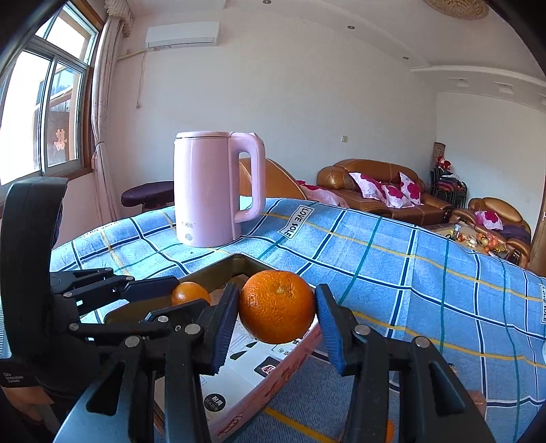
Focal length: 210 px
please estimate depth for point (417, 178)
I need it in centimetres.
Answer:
Point (417, 178) is at a depth of 277.3 centimetres.
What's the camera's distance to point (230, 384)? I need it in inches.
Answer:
In camera coordinates, point (230, 384) has a depth of 5.9 inches.
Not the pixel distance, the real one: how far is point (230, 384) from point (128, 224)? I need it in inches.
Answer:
The vector from point (230, 384) to point (128, 224) has a length of 15.5 inches.
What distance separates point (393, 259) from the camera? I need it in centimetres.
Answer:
Point (393, 259) sits 32.1 centimetres from the camera.
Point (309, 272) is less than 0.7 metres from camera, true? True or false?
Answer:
true
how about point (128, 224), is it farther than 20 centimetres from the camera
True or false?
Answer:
true
